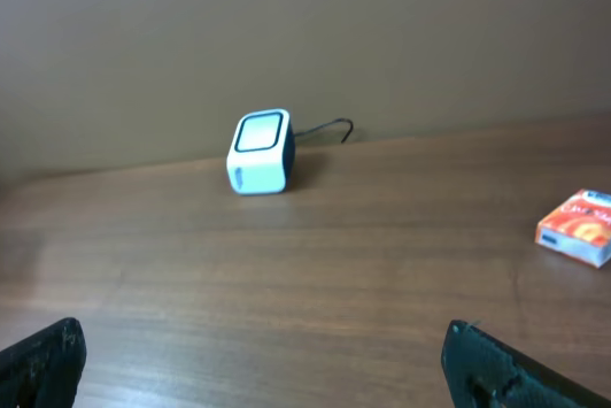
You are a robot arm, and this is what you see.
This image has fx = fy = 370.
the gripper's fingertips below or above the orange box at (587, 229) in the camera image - Below
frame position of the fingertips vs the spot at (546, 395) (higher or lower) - Higher
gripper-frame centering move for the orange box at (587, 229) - Right 279mm; down 84mm
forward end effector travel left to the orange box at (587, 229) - 211mm
